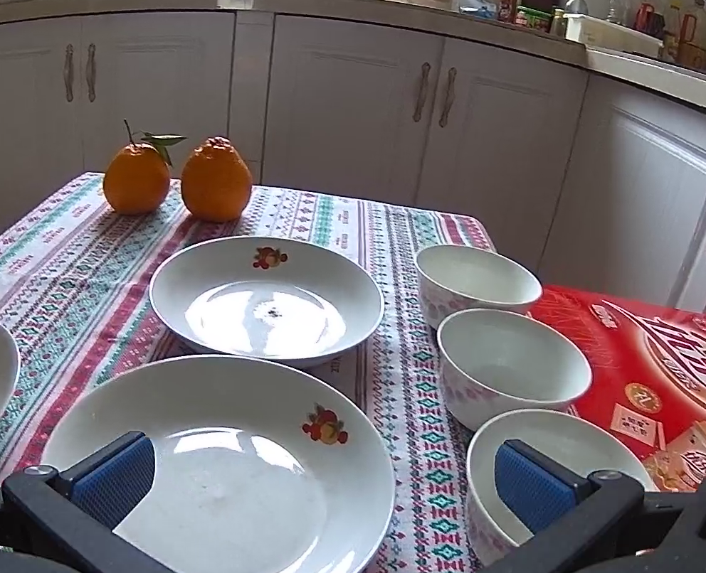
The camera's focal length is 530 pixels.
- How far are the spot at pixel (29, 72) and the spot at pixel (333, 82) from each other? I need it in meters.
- 0.750 meters
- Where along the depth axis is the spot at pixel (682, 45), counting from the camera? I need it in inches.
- 48.4 inches
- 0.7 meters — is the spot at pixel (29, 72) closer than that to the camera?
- no
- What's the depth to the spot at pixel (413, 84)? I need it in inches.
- 45.5 inches
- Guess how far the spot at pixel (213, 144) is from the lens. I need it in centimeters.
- 55.1 centimeters
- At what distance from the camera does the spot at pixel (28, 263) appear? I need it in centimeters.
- 44.8 centimeters
